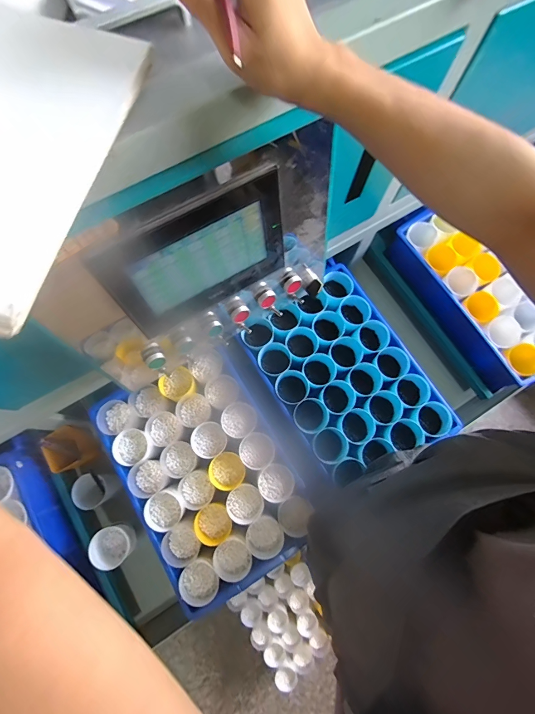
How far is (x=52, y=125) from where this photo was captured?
0.235m

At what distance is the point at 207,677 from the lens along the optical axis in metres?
1.097

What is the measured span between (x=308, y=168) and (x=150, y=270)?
0.196m

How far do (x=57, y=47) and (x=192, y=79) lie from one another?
0.308 ft

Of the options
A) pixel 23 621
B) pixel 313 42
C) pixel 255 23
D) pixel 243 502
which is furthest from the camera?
pixel 243 502

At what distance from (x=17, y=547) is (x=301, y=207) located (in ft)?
1.286

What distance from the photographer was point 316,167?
0.363 m

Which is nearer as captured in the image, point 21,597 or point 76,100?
point 21,597

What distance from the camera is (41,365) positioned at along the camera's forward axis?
50.4 centimetres

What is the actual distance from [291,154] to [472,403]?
0.702 meters

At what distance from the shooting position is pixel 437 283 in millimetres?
711

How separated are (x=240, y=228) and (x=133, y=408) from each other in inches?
16.91

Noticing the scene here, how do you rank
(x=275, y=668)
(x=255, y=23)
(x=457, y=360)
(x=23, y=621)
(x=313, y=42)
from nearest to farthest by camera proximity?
1. (x=23, y=621)
2. (x=255, y=23)
3. (x=313, y=42)
4. (x=457, y=360)
5. (x=275, y=668)

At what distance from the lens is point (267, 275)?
1.539ft

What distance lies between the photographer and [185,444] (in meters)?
0.621

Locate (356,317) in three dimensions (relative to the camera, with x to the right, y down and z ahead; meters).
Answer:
(0.193, -0.086, 0.741)

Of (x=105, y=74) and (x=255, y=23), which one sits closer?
(x=255, y=23)

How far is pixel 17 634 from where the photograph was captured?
0.135 meters

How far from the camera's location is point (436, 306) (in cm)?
74.9

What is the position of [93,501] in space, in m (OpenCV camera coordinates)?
(-0.333, 0.277, 0.653)

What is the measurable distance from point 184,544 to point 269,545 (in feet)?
0.491

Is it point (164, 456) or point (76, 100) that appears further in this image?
point (164, 456)

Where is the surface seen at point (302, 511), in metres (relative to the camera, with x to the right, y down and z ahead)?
(0.065, 0.284, 0.630)
